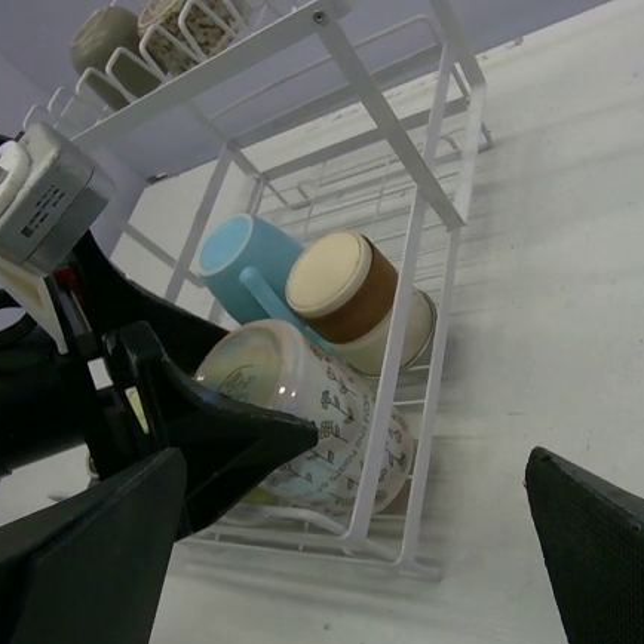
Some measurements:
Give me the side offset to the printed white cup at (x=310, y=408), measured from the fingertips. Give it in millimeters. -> Left 23 mm.
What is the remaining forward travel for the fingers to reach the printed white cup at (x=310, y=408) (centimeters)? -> ~9.4 cm.
